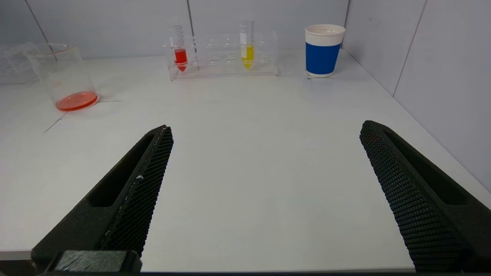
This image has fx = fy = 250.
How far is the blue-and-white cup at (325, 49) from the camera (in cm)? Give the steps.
Real size ≈ 11.0 cm
Edge pixels: (325, 24), (325, 77)
Size in the image = 77 − 24 = 53 px
Depth = focal length × real size ÷ size in the image = 250 × 11.0 ÷ 53 = 51.9 cm
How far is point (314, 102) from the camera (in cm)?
44.6
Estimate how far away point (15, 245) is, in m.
0.242
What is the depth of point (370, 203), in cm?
26.4
